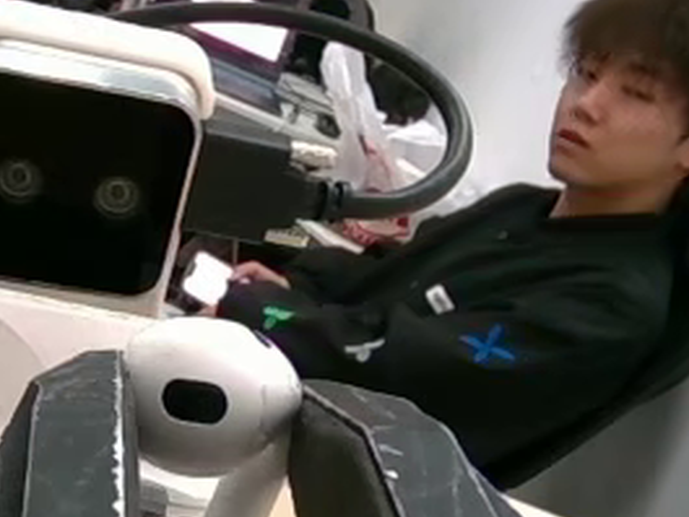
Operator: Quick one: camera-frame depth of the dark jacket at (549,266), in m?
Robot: 1.130
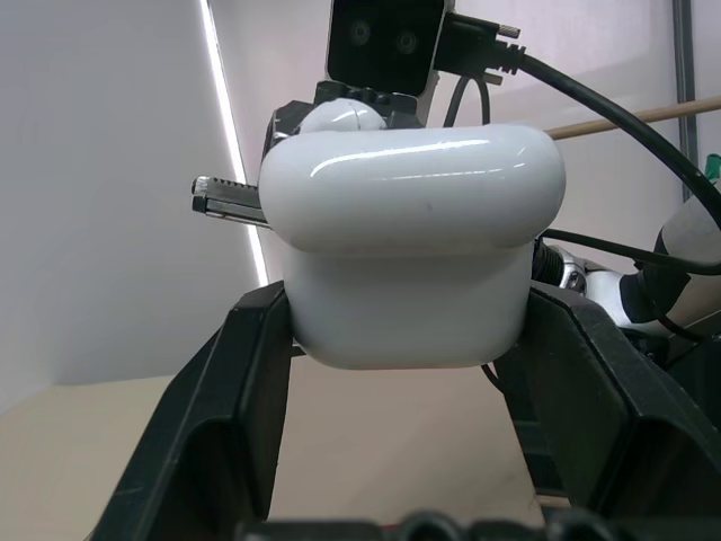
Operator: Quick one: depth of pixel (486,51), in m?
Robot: 0.167
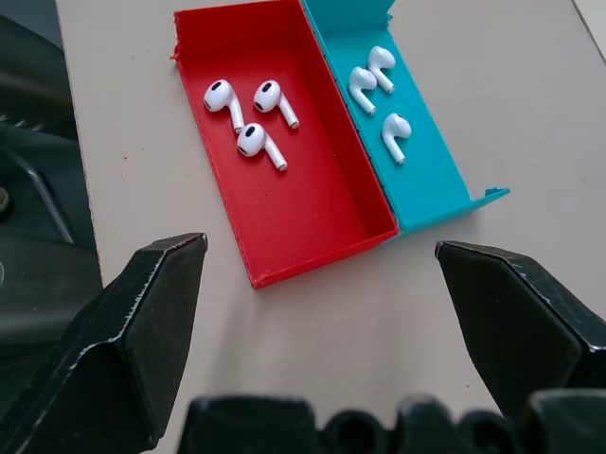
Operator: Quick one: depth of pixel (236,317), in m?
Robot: 0.185
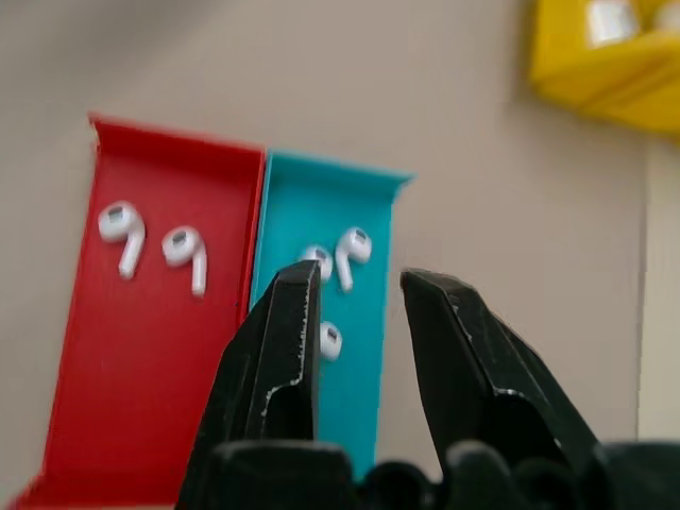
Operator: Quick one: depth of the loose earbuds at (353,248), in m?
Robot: 0.212
